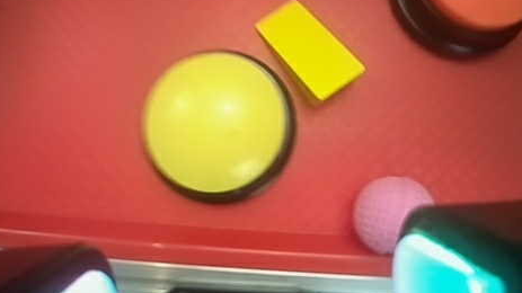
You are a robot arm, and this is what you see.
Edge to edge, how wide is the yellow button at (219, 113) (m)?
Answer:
0.079
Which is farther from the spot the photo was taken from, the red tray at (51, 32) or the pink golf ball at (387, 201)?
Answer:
red tray
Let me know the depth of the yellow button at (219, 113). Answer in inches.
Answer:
7.6
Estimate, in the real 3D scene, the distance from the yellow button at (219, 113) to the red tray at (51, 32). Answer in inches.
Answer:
5.0
